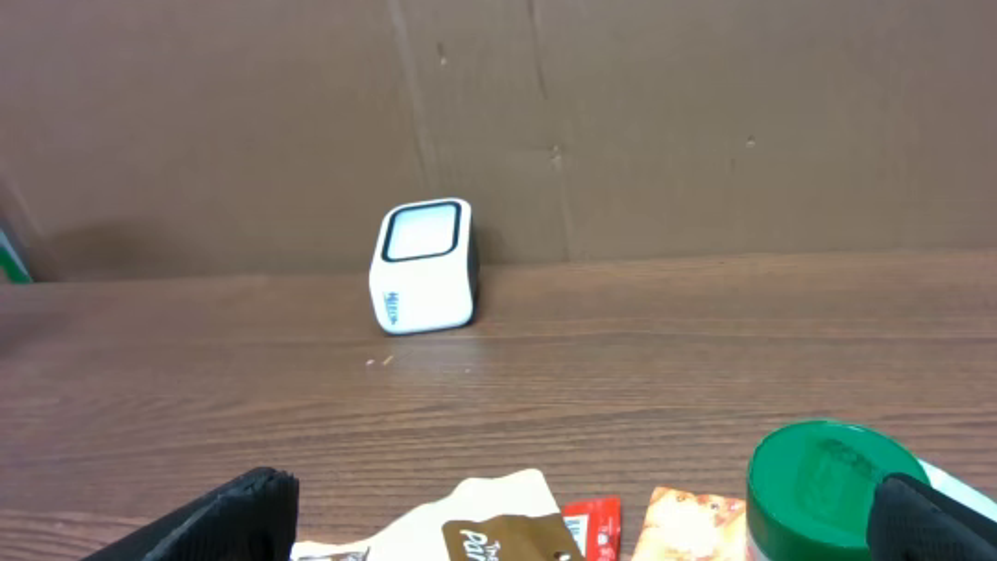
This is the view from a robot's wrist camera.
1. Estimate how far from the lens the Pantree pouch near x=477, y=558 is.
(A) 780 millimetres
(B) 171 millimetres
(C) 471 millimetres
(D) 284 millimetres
(D) 284 millimetres
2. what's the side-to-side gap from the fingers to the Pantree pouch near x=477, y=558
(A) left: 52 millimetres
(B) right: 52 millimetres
(A) left: 52 millimetres
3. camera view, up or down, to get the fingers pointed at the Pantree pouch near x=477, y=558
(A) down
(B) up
(A) down
